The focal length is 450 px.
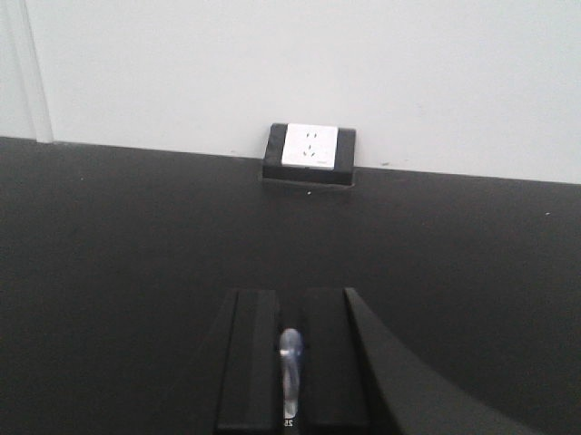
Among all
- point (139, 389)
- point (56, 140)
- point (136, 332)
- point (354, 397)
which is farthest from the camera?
point (56, 140)

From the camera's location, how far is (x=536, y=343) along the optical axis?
1.326ft

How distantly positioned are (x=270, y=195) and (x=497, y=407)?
0.407m

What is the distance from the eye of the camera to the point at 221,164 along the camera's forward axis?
76.2 cm

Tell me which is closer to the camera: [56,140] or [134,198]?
[134,198]

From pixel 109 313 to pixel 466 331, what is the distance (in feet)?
1.092

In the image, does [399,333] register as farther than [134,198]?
No

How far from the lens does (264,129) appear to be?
76.9 cm

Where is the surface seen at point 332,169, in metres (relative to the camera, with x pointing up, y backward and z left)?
(0.052, -0.695, -0.066)

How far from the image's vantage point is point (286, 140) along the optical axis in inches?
28.67

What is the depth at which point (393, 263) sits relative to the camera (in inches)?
20.21

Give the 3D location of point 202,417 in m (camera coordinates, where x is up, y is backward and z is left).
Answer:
(-0.034, -0.071, 0.014)

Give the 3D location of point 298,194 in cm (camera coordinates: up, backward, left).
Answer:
(1.3, -66.8, -1.2)

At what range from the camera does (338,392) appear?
0.076m

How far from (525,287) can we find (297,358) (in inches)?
17.42

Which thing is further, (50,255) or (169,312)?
(50,255)

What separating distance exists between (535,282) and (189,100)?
58.0 cm

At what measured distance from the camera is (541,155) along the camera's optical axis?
72.2 cm

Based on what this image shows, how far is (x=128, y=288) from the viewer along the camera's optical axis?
457 millimetres

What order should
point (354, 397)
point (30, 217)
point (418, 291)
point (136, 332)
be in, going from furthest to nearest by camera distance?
point (30, 217), point (418, 291), point (136, 332), point (354, 397)

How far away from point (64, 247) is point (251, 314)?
1.608ft

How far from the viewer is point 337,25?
0.681 metres

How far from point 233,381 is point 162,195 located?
1.968 feet
